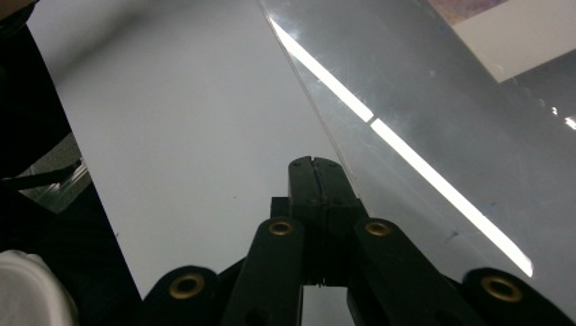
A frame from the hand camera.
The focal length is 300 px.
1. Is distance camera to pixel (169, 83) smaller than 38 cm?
yep
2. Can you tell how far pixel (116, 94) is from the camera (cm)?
22.8 cm
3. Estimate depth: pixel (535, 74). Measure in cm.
12.2 cm
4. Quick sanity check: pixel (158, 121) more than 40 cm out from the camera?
nope
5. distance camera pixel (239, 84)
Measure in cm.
18.2 cm
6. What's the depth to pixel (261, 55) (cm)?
18.7 cm
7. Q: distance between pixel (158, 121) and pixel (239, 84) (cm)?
6.1 cm
